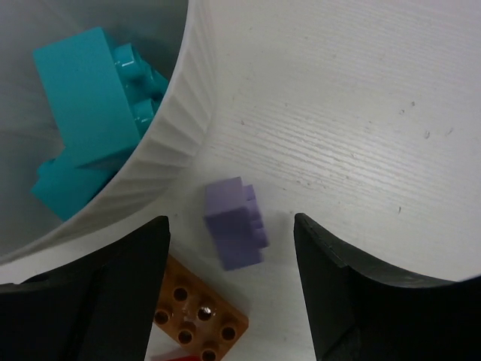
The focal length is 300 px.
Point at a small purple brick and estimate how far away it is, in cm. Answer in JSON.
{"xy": [234, 223], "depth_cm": 14.4}
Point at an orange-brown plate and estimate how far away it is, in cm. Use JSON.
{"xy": [199, 312], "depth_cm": 15.7}
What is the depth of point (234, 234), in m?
0.146
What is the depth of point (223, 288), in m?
0.166
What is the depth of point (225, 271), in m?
0.166
